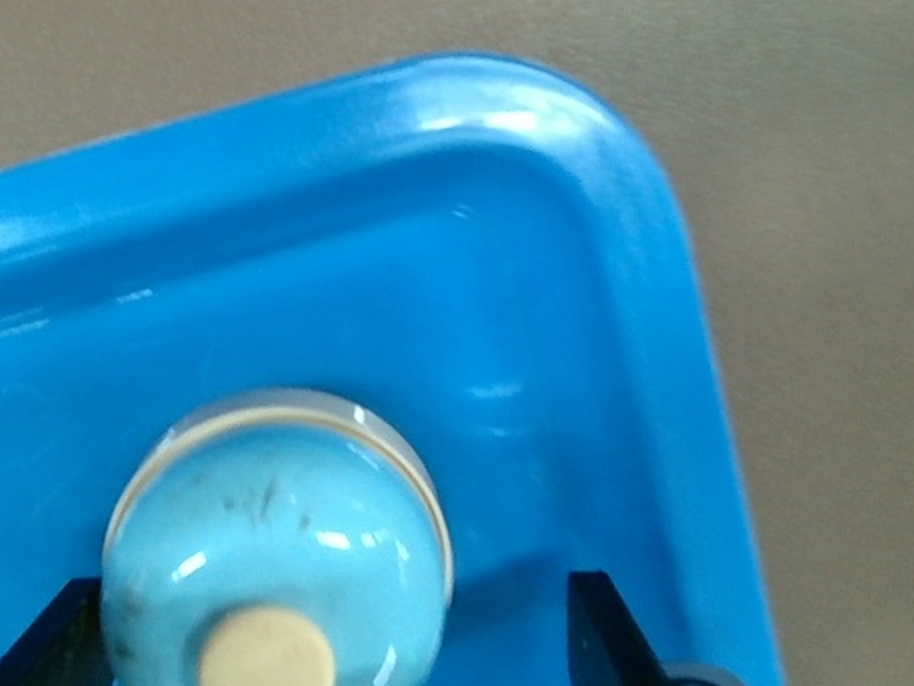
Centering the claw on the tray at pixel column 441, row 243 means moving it 0.020 metres right and 0.073 metres up.
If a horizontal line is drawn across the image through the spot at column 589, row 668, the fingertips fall above it.
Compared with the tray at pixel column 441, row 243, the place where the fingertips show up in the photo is lower.
